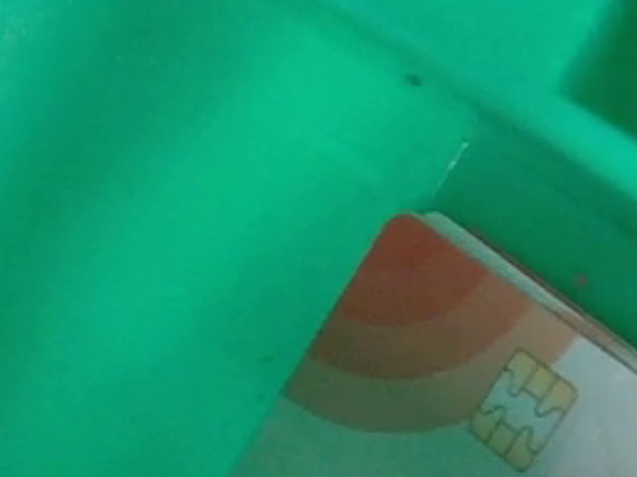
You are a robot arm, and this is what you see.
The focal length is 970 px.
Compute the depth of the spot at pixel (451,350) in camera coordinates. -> 10.6 centimetres or so.
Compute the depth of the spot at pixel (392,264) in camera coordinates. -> 10.9 centimetres or so.
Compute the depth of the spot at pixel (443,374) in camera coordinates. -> 10.6 centimetres or so.
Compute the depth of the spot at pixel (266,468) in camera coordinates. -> 11.4 centimetres or so.
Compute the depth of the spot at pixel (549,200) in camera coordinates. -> 11.7 centimetres or so.
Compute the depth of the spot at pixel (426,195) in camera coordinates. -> 11.8 centimetres or so.
